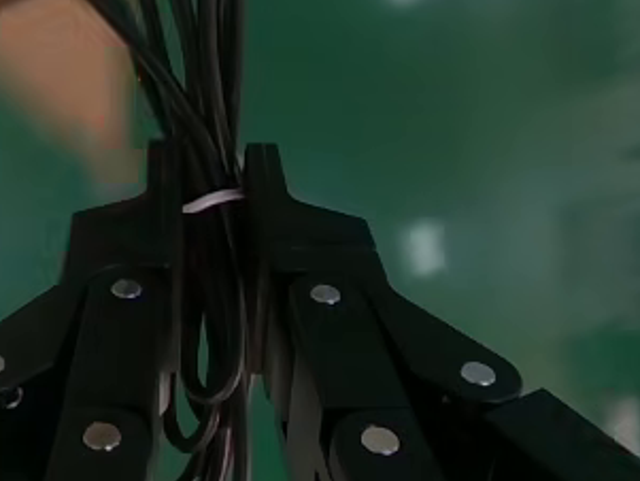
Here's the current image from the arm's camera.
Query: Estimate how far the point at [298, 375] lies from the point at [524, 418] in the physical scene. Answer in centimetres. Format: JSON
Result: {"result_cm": 2.4}
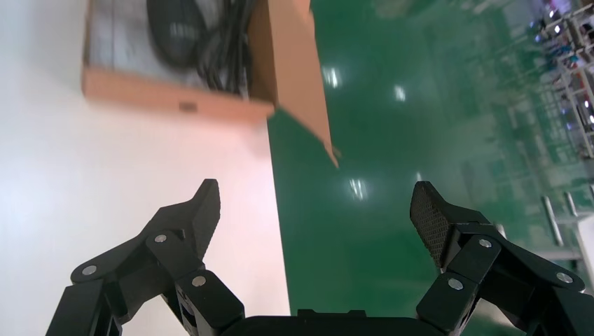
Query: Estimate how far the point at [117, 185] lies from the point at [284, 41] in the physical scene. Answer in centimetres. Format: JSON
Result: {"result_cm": 25.6}
